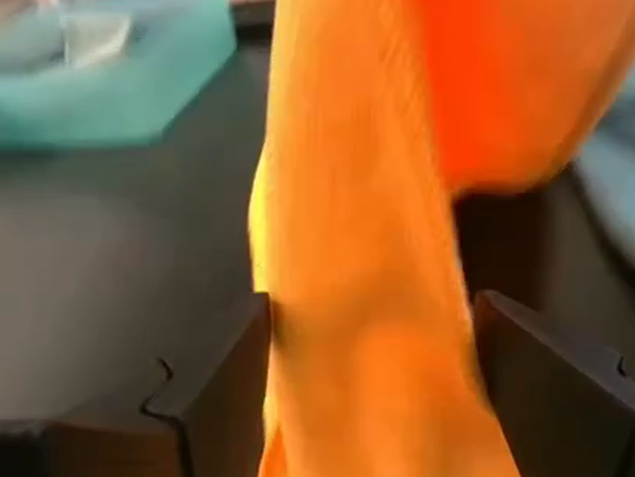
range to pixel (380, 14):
0.090 m.
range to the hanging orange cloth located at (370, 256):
0.103 m.
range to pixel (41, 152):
0.439 m.
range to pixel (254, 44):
0.497 m.
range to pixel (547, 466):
0.078 m.
